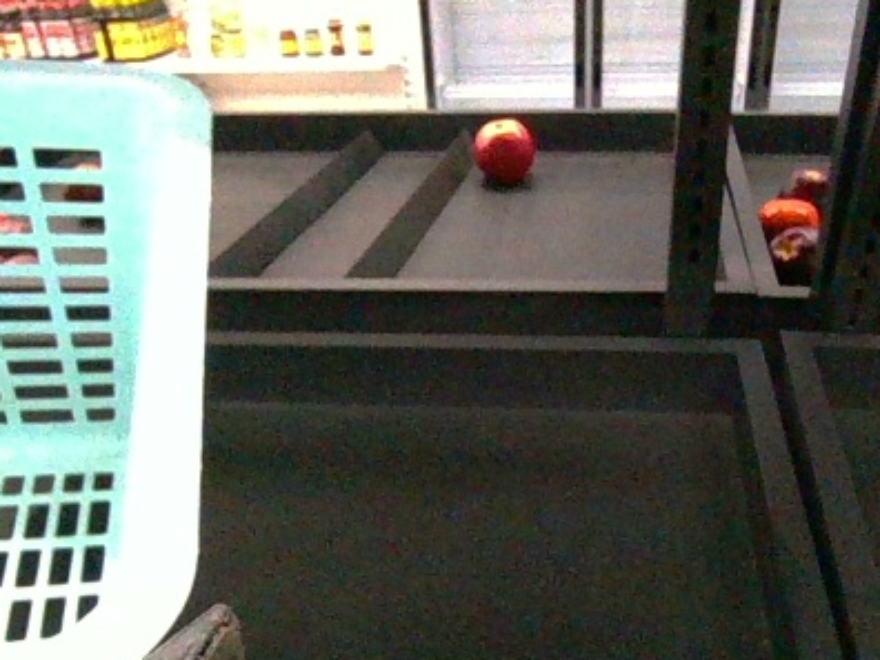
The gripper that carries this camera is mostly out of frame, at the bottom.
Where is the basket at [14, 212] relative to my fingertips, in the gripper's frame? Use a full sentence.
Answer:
It's 21.8 cm to the left, 2.6 cm down and 27.8 cm forward in the gripper's frame.
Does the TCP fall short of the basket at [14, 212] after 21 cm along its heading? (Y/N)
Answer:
Y
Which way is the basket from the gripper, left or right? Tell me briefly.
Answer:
Going by the photo, left.
